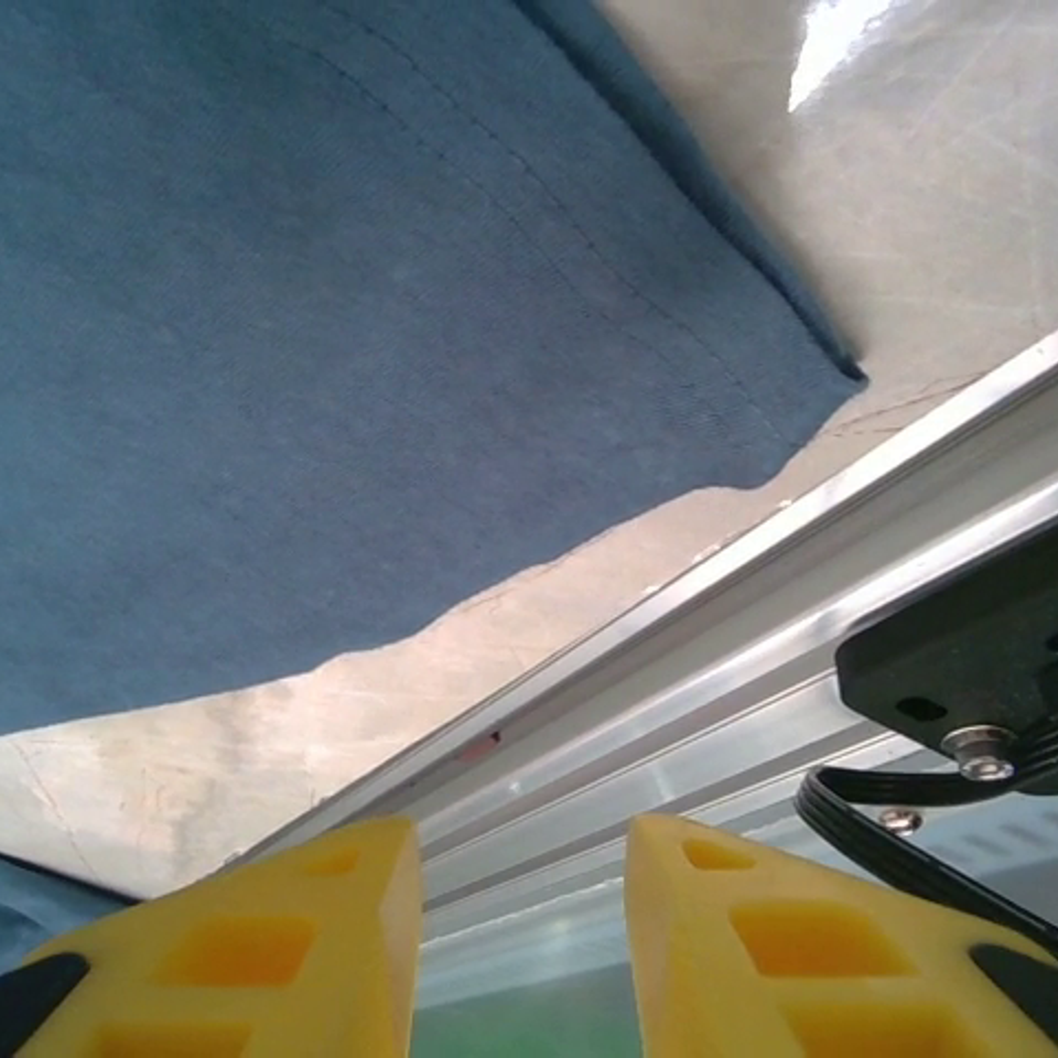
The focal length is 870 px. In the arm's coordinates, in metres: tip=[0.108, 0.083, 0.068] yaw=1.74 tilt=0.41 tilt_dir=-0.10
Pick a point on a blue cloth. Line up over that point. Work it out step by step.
Blue cloth: at (247, 329)
Going straight down, the gripper lands at: (561, 448)
Gap right in the image ≈ -0.045 m
Gap up in the image ≈ 0.020 m
Image right, in the arm's axes = (cos(yaw), sin(yaw)) = (cos(1.74), sin(1.74)) = (-0.168, 0.986)
Image up, in the arm's axes = (-sin(yaw), cos(yaw)) = (-0.986, -0.168)
Move = gap right * image right + gap up * image up = -0.045 * (-0.168, 0.986) + 0.020 * (-0.986, -0.168) = (-0.012, -0.048) m
Goal = tip + move = (0.108, 0.083) + (-0.012, -0.048) = (0.096, 0.035) m
Distance to move = sqrt((-0.012)^2 + (-0.048)^2) = 0.049 m
Lined up already (within 0.02 m)? 0.049 >= 0.02, so no
